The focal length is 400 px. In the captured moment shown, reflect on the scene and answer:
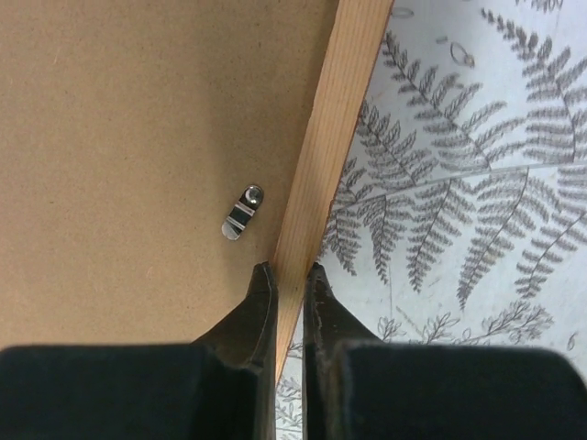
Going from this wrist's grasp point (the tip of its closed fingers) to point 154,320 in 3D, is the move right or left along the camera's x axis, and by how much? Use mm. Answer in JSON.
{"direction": "left", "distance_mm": 62}

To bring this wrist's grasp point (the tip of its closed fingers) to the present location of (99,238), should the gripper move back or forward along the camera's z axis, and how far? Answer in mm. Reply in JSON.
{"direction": "forward", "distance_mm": 19}

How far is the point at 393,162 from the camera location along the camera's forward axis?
14.0cm

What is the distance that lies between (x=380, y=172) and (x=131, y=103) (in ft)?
0.310

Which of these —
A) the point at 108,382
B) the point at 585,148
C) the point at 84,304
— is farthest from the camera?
the point at 84,304

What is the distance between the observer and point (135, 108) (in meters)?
0.146

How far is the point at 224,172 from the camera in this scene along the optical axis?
5.82 inches

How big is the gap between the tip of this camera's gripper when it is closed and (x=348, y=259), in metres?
0.024

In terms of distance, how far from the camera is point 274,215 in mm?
149

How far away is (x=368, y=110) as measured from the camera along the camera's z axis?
0.136 m

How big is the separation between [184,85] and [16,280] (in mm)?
128

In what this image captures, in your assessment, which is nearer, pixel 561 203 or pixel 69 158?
pixel 561 203

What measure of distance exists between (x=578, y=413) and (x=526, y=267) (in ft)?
0.418

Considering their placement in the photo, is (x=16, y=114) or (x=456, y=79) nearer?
(x=456, y=79)

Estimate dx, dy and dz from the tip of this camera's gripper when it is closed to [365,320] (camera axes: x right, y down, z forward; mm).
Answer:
(30, 21, 14)

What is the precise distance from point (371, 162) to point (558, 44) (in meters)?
0.065

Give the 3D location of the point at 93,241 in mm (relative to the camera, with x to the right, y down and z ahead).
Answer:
(-86, 9, 170)

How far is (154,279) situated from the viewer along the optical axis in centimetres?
17.0

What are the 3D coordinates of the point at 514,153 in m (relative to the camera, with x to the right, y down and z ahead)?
(0.073, -0.022, 0.130)

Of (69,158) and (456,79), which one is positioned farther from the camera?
(69,158)

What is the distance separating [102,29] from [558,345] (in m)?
0.203

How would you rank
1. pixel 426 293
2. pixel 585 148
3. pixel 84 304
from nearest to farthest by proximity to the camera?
pixel 585 148, pixel 426 293, pixel 84 304

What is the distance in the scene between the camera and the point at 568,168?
12.8 centimetres

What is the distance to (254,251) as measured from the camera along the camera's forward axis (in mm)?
156

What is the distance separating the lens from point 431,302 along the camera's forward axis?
0.154m

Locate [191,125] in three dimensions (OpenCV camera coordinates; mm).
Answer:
(-37, -34, 144)

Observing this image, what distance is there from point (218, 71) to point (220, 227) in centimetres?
5.8
